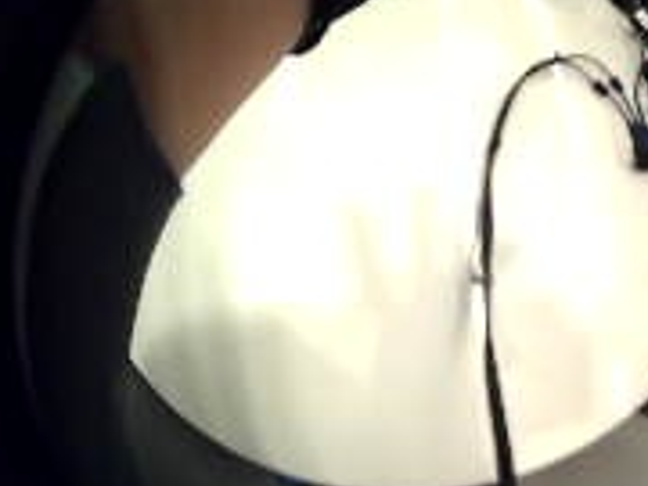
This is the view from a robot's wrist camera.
For this image, determine the depth of pixel x=563, y=297.
Answer: About 162 millimeters.
What depth does the camera see pixel x=549, y=239 at?
Answer: About 174 millimeters.
Would you say pixel x=563, y=318 sits under 80 millimeters away from the camera?
Answer: No.
Is pixel x=639, y=81 further back in the scene than pixel x=646, y=315?
Answer: Yes.
